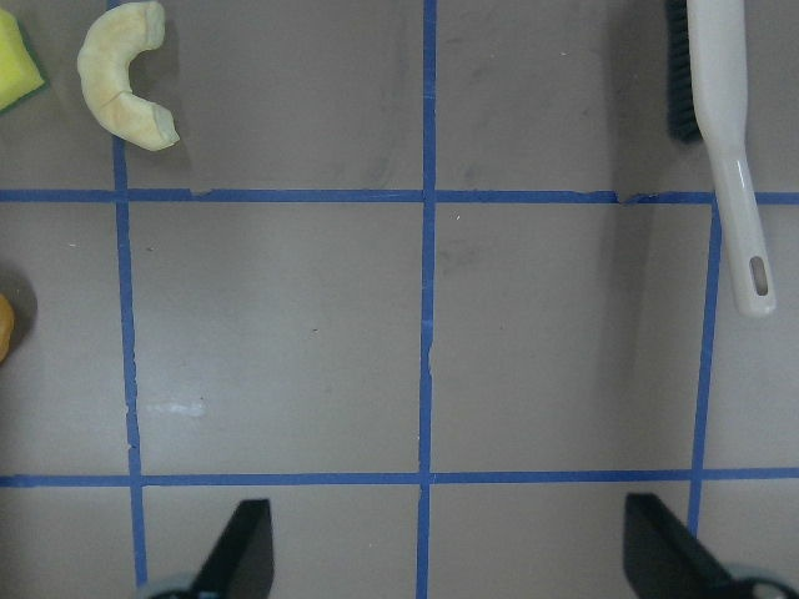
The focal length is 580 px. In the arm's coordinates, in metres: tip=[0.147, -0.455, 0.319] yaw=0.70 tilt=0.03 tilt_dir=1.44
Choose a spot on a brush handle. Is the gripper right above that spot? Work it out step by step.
Brush handle: at (717, 25)
Spot straight below the gripper: (409, 342)
Gap right in the image ≈ 0.222 m
Gap up in the image ≈ 0.230 m
Image right, in the arm's axes = (cos(yaw), sin(yaw)) = (cos(0.70), sin(0.70)) = (0.765, 0.644)
Image up, in the arm's axes = (-sin(yaw), cos(yaw)) = (-0.644, 0.765)
Move = gap right · image right + gap up · image up = 0.222 · (0.765, 0.644) + 0.230 · (-0.644, 0.765) = (0.022, 0.319) m
New position = tip + move = (0.147, -0.455) + (0.022, 0.319) = (0.169, -0.136) m
Distance to move = √(0.022² + 0.319²) = 0.320 m
Lined up (within 0.02 m)? 0.320 ≥ 0.02, so no
